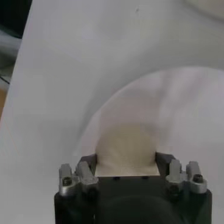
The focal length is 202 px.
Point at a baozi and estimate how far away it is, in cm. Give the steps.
Position in the image: (126, 149)
Endpoints: (95, 150), (156, 150)
Size in pixels = 156 - 95 = 61 px
Physical size ≈ 7.1 cm
Depth = focal length × physical size / size in pixels = 202 × 7.1 / 61 = 23.5 cm
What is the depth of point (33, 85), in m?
0.293
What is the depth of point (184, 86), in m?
0.272
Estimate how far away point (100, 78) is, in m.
0.290
